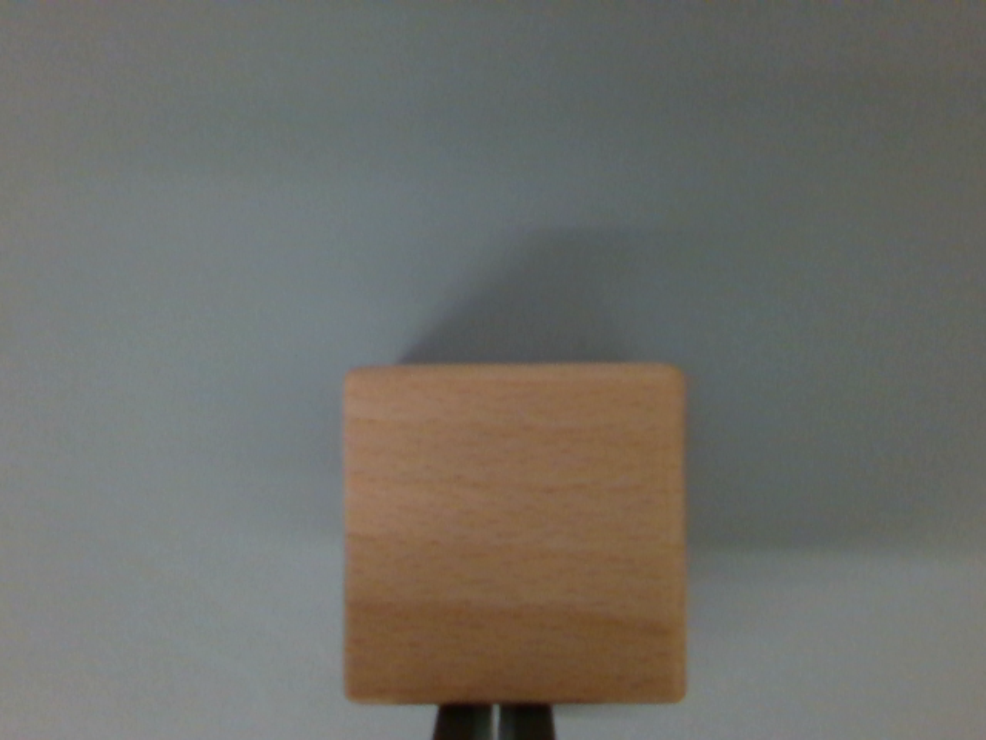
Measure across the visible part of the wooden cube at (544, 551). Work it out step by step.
True size ≈ 4.2 cm
Edge pixels: (345, 551), (684, 551)
Apparent size = 684 − 345 = 339 px
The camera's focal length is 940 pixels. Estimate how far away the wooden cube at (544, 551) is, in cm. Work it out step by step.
Depth = focal length × true size / apparent size = 940 × 4.2 / 339 = 11.6 cm
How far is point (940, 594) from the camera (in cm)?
15.9
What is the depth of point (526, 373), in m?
0.116
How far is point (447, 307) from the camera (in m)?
0.158
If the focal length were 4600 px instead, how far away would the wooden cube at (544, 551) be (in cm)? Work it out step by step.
Depth = focal length × true size / apparent size = 4600 × 4.2 / 339 = 57.0 cm
